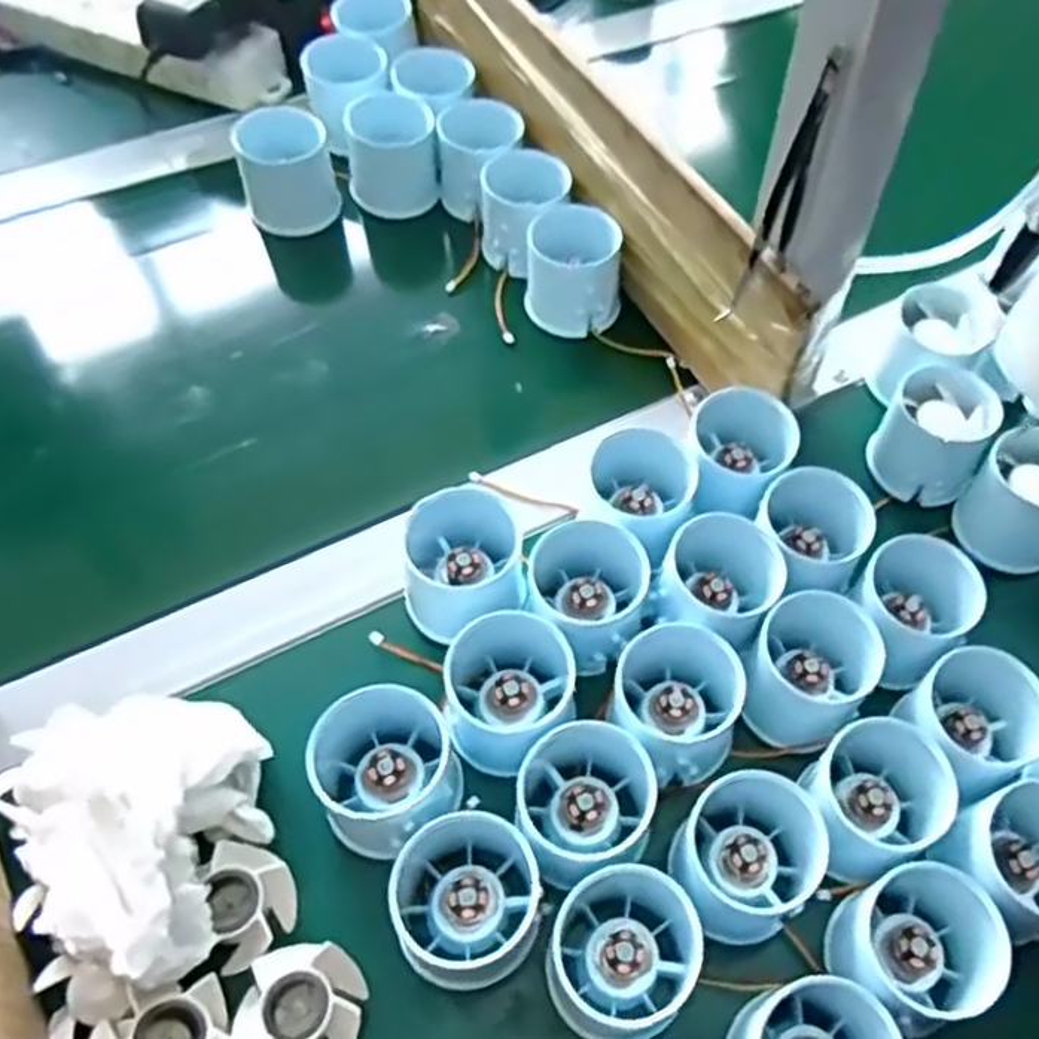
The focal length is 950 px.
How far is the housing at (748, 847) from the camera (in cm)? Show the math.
Endpoints: (748, 770), (748, 945)
True size ≈ 6.8 cm
Apparent size = 945 − 770 = 175 px
Depth = focal length × true size / apparent size = 950 × 6.8 / 175 = 36.9 cm
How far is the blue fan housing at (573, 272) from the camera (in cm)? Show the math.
Endpoints: (573, 203), (573, 340)
True size ≈ 7.8 cm
Apparent size = 340 − 203 = 137 px
Depth = focal length × true size / apparent size = 950 × 7.8 / 137 = 54.1 cm
